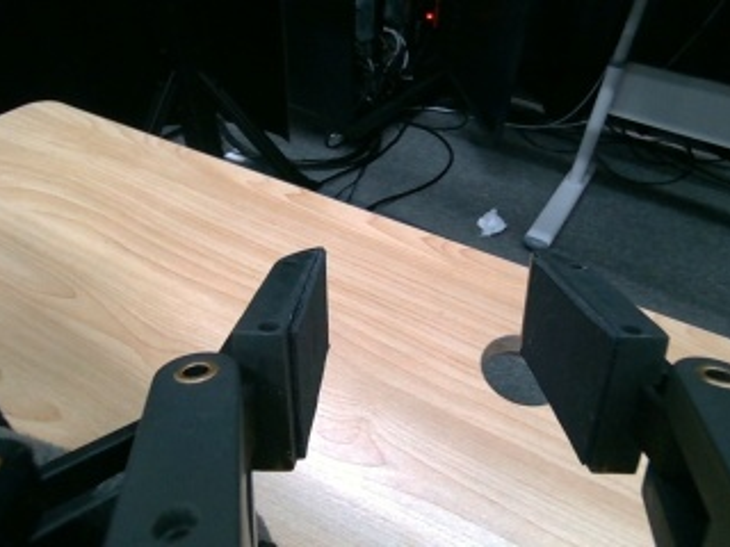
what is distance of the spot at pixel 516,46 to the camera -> 1254 mm
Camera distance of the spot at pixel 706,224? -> 1372 mm
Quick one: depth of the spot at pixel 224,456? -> 54 mm
